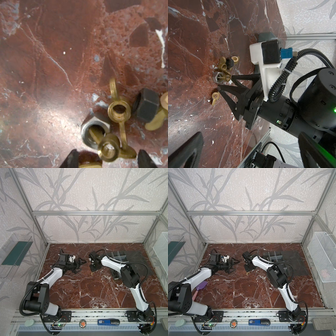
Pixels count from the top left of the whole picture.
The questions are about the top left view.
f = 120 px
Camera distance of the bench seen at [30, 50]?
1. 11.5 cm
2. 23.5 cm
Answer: 1
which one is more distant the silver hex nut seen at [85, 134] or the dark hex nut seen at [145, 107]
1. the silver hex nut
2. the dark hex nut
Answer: 1
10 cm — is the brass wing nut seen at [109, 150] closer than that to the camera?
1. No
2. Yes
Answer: 2
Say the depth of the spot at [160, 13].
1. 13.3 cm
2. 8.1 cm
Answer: 2
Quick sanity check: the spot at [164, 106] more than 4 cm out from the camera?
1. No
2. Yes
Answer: 2
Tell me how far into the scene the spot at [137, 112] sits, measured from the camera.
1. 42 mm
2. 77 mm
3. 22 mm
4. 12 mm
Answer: 2
